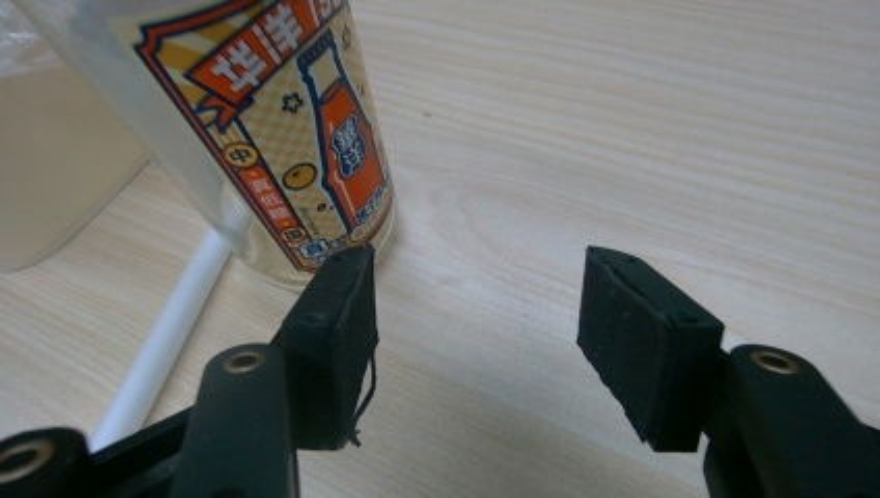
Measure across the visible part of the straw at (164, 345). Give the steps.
Physical size ≈ 1.1 cm
Opposite edges: (148, 336), (177, 352)
Size in pixels = √((177 - 148)² + (352 - 336)²) = 33 px
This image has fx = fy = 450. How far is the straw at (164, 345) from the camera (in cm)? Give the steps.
Distance = focal length × physical size / size in pixels = 450 × 1.1 / 33 = 15.0 cm
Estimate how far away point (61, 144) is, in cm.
17.3
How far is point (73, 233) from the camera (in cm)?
19.1
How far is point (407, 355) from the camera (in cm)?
15.5
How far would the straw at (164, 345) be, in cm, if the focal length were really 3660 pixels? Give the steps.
Distance = focal length × physical size / size in pixels = 3660 × 1.1 / 33 = 122.0 cm
